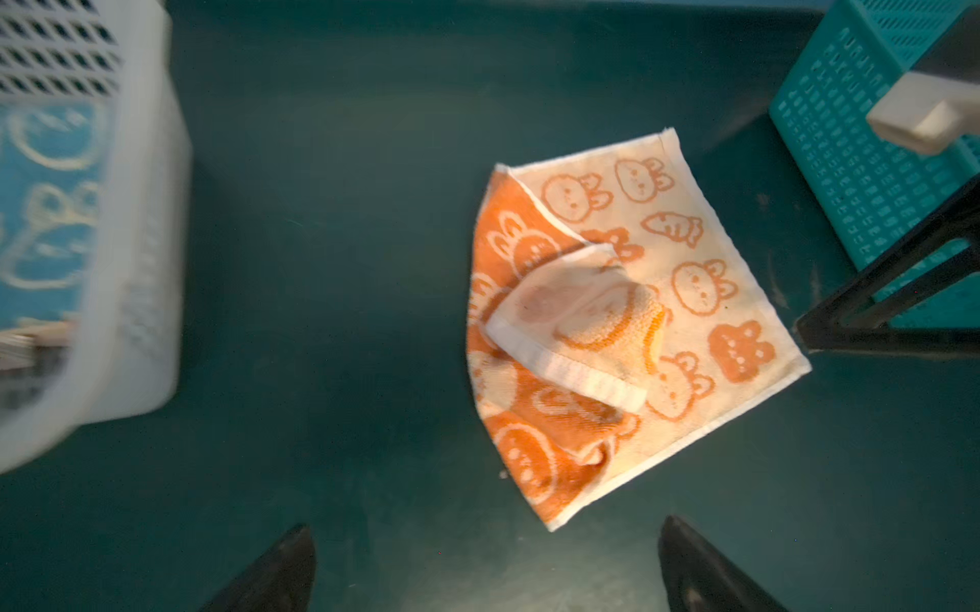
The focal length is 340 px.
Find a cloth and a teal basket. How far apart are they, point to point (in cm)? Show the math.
Cloth: pixel (620, 196), depth ≈ 30.7 cm
Teal basket: pixel (879, 185), depth ≈ 29.9 cm
Gap across the image ≈ 22.3 cm
Depth gap = 30.7 − 29.9 = 0.8 cm
Straight-line distance = √(gap across the image² + depth gap²) = √(22.3² + 0.8²) = 22.3 cm
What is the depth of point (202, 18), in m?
0.29
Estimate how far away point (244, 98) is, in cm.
27.4
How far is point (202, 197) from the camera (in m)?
0.24
